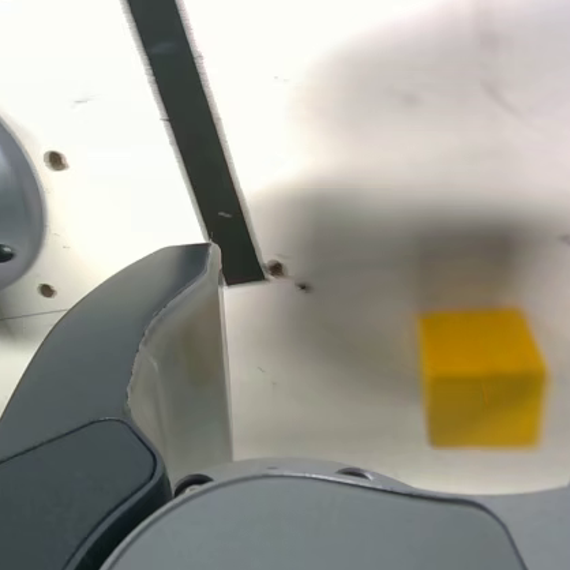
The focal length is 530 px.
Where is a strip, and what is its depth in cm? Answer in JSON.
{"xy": [187, 122], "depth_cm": 20.3}
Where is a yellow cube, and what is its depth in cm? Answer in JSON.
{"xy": [480, 374], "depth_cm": 19.2}
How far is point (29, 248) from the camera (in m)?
0.241
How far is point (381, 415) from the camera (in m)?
0.265
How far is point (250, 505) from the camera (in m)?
0.060
